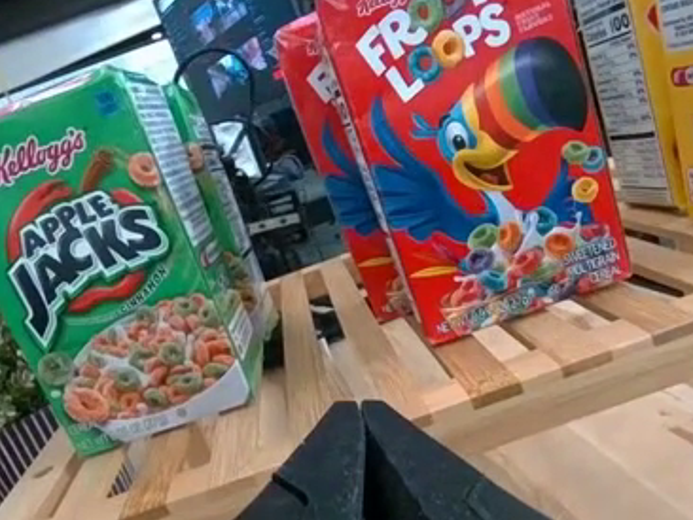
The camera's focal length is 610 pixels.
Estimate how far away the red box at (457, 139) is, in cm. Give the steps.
True size ≈ 7.2 cm
Edges: (370, 168), (589, 96)
Size in the image = √((589 - 370)² + (168 - 96)²) = 231 px
Distance = focal length × true size / size in the image = 610 × 7.2 / 231 = 19.0 cm
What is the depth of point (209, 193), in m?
0.268
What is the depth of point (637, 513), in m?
0.338
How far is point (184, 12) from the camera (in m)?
1.487
